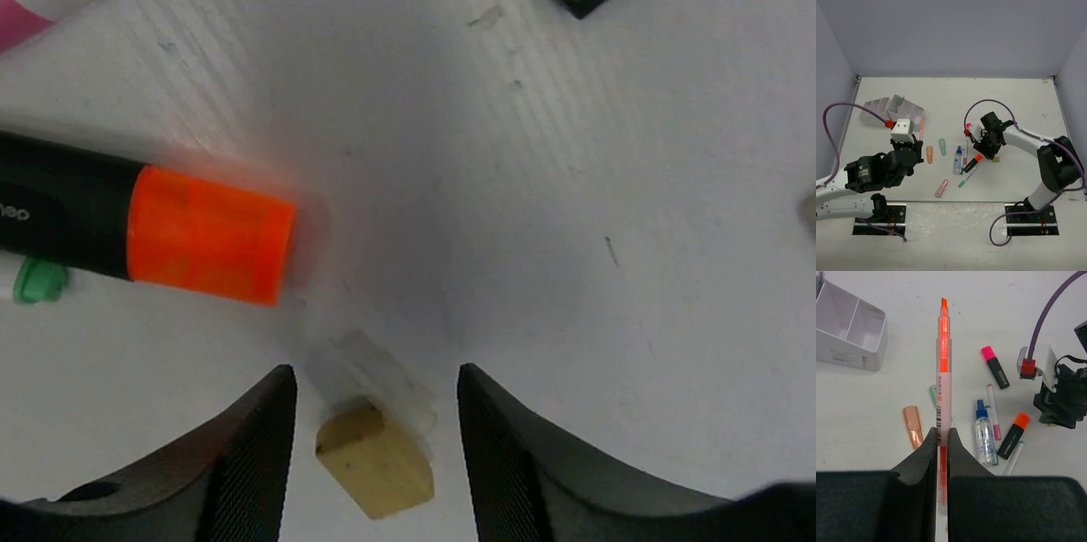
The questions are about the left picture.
**Question:** my fingertips and the tan eraser near x=374, y=456, less than 1.6 cm apart?
**Answer:** No.

